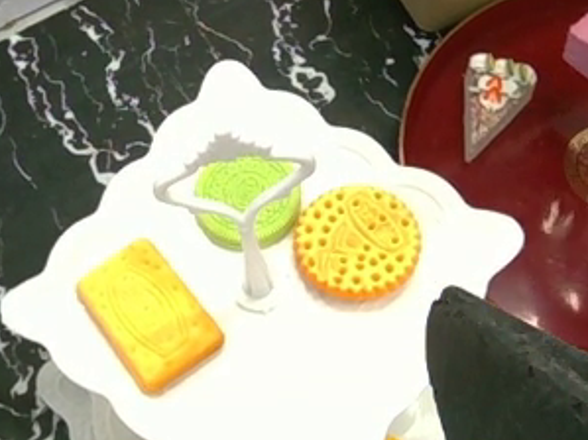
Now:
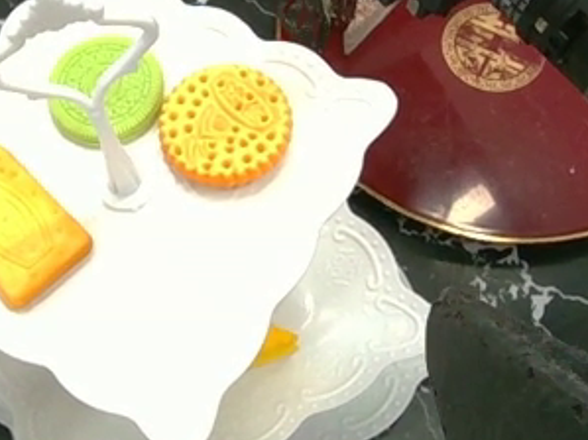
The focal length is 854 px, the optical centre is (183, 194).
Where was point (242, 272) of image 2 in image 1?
[363, 384]
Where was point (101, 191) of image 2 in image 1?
[236, 291]
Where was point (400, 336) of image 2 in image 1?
out of view
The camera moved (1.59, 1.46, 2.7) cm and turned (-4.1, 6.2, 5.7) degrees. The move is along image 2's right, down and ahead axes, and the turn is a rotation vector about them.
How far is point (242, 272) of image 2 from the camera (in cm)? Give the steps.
In image 1: (363, 384)
Lens distortion: small
Without the rotation = (363, 384) rotated by (4.1, -6.2, -5.7) degrees = (281, 304)
Disparity in x = 281 - 242 = 39 px
Pixels from centre = 281 - 183 = 98 px
Depth = (focal length × move right - pixels from centre × move ahead) / disparity = (854 × 1.59 - 98 × 2.7) / 39 = (1357.86 - 264.6) / 39 = 1093.26 / 39 = 28.0 cm
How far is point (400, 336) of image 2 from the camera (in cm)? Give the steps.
In image 1: out of view, so can't triangulate
Depth ≈ 39.3 cm
